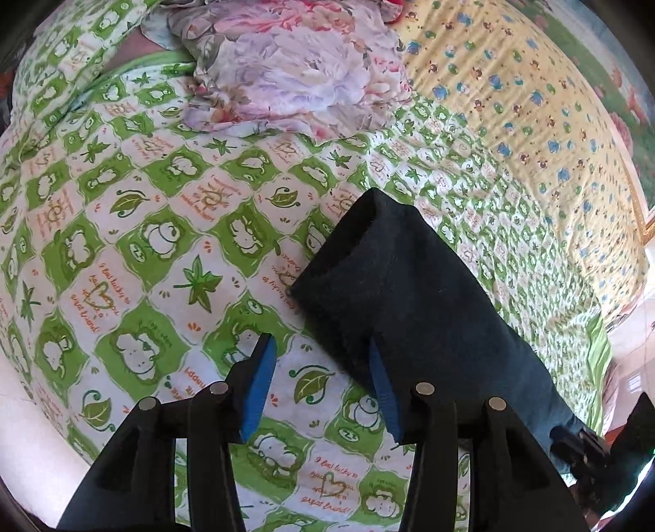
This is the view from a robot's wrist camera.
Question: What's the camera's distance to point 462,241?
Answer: 284 mm

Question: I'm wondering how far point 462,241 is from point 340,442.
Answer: 272 mm

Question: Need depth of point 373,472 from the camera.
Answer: 116 mm

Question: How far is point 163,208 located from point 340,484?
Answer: 196 mm

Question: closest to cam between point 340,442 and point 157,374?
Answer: point 157,374

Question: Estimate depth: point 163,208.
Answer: 132 mm

